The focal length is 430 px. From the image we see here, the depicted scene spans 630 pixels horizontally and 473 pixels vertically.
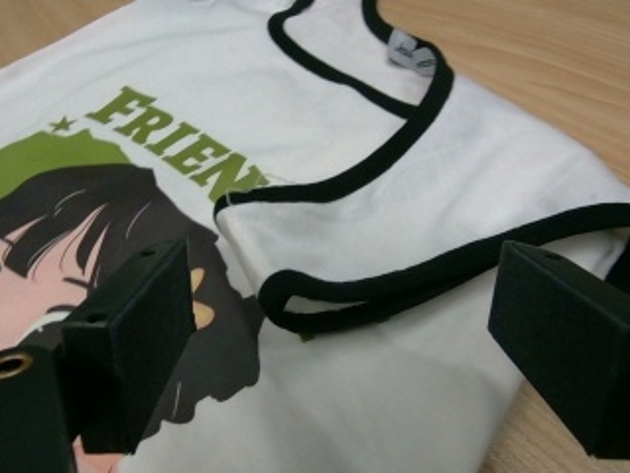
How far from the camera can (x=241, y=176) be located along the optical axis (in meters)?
0.177

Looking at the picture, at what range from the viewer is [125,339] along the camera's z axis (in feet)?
0.212

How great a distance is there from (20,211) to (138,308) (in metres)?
0.138

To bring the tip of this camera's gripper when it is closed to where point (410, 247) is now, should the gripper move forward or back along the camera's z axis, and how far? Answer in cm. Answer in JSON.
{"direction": "forward", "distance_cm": 2.9}

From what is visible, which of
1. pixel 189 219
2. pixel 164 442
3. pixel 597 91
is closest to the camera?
pixel 164 442

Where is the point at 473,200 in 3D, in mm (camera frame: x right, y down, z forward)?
(54, -12, 148)

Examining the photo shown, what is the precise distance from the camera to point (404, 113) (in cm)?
19.5

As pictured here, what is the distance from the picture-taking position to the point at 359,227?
0.489 ft

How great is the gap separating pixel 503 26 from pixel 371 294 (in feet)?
0.695

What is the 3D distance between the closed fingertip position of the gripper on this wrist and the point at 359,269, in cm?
2.7

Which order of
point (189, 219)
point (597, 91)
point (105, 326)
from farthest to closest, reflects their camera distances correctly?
point (597, 91)
point (189, 219)
point (105, 326)

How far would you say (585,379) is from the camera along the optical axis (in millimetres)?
69

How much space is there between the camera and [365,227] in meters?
0.149

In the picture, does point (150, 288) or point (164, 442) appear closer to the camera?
point (150, 288)

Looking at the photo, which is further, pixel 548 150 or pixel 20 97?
pixel 20 97

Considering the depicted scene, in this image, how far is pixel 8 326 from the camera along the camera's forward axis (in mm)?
138

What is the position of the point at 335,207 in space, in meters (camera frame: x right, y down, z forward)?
(0.007, -0.010, 0.154)

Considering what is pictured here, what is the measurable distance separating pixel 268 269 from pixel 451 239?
61mm

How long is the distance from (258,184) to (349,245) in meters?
0.051

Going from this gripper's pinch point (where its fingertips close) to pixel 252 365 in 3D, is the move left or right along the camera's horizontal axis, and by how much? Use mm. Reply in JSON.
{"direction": "left", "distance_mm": 24}

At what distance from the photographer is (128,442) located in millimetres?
65

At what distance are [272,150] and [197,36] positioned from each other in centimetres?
11.5

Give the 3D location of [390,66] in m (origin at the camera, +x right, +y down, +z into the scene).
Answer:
(0.040, -0.089, 0.225)

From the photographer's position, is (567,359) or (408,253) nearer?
(567,359)

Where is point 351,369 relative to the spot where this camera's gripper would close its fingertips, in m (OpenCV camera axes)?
(0.005, 0.032, 0.011)

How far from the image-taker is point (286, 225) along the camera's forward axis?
0.449 feet

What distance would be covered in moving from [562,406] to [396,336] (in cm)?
5.8
